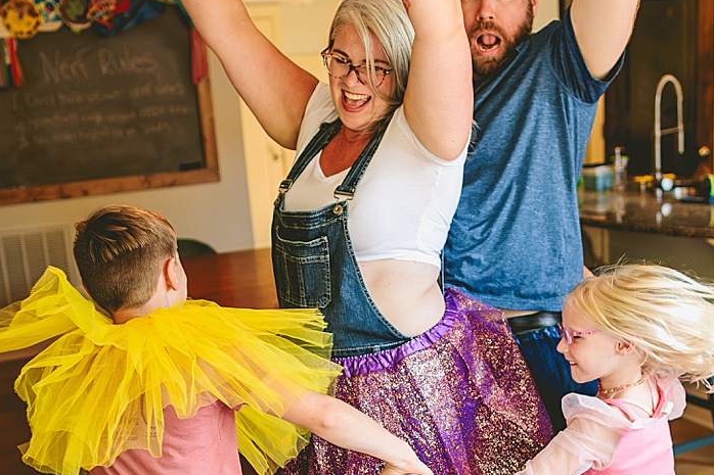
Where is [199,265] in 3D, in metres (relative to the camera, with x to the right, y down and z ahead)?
(-0.63, 0.12, 3.83)

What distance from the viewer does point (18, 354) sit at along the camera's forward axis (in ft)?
18.6

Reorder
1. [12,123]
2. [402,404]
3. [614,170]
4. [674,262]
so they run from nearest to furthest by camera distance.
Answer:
[402,404], [674,262], [614,170], [12,123]

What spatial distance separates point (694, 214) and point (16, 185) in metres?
3.90

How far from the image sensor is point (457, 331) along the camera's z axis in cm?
164

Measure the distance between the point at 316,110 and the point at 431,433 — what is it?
1.98 feet

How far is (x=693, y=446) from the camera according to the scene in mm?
3062

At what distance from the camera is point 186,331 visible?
132 centimetres

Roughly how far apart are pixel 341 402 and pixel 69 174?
4688 mm

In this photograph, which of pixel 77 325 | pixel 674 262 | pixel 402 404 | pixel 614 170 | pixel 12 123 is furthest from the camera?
pixel 12 123

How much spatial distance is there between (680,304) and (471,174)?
457mm

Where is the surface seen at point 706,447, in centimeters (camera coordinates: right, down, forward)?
(129, 78, 332)

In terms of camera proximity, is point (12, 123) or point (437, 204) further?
point (12, 123)

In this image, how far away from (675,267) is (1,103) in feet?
12.7

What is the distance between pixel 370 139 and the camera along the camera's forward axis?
1539 millimetres

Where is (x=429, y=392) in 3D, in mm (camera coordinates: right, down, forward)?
(125, 268, 1587)

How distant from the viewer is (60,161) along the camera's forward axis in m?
5.66

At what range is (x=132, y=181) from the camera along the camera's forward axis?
19.1ft

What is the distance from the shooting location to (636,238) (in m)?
3.69

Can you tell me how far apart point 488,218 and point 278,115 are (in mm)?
432

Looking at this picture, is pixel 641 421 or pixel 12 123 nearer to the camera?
pixel 641 421

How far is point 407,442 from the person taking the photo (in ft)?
5.09
